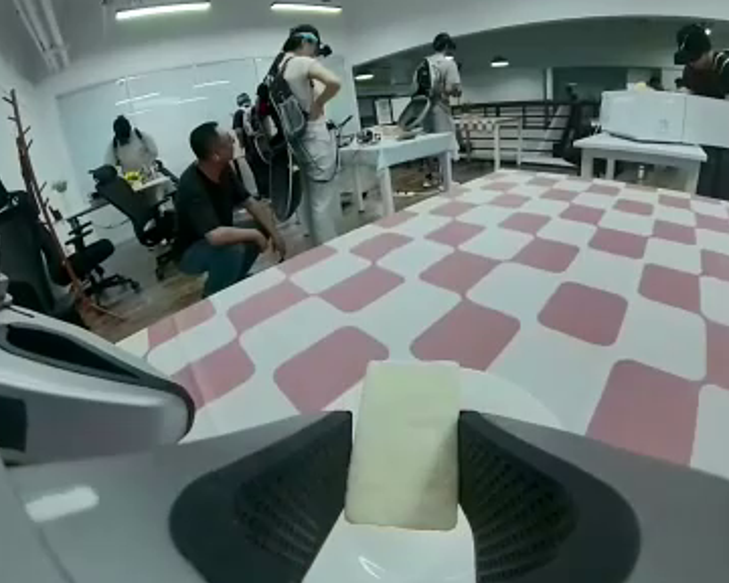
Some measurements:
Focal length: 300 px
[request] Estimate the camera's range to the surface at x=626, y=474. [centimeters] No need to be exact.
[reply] 5
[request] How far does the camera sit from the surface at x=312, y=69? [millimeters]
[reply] 1502
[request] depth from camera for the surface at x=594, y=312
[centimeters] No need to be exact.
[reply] 22
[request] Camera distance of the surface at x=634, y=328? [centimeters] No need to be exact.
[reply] 19
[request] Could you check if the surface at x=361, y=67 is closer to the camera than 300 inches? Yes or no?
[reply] yes
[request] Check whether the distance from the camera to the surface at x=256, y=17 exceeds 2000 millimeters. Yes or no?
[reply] yes
